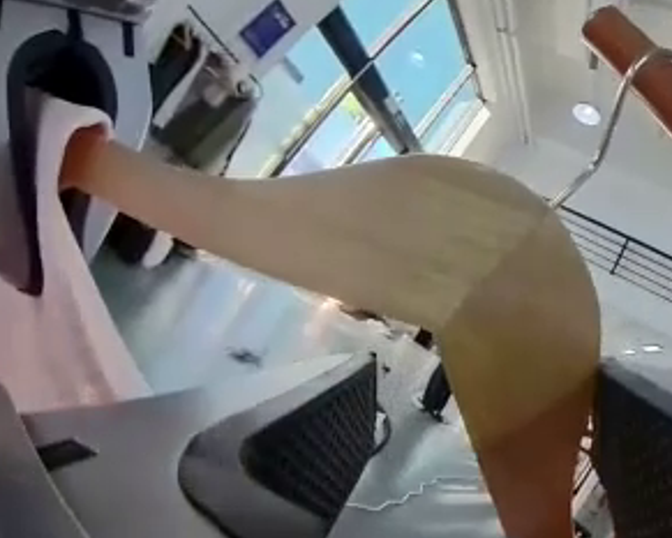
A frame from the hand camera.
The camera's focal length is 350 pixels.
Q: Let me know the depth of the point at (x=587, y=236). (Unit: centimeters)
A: About 470.1 cm
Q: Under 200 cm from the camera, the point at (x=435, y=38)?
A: Nope
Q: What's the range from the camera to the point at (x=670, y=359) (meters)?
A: About 3.782 m
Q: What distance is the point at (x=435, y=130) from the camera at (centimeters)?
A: About 523.4 cm
